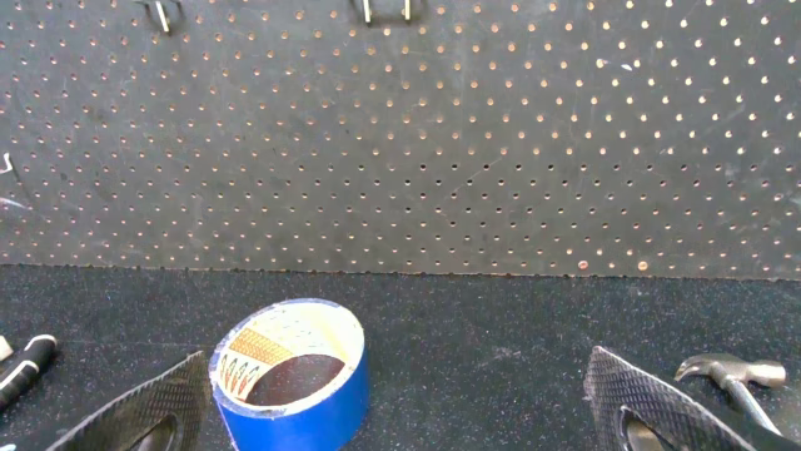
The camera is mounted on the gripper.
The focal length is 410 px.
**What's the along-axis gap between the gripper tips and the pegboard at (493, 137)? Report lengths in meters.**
0.249 m from the fingertips.

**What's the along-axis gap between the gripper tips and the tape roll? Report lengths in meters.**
0.138 m from the fingertips.

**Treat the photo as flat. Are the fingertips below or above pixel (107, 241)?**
In the photo, the fingertips are below pixel (107, 241).

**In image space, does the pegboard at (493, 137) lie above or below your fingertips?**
In the photo, the pegboard at (493, 137) is above the fingertips.

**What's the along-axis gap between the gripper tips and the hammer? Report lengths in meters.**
0.120 m from the fingertips.

